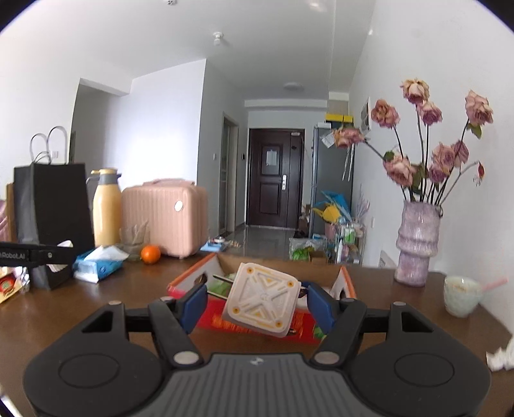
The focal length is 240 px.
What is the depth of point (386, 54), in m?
1.166
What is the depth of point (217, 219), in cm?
382.6
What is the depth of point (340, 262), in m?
2.147
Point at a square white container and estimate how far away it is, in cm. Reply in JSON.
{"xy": [262, 300], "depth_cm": 12.9}
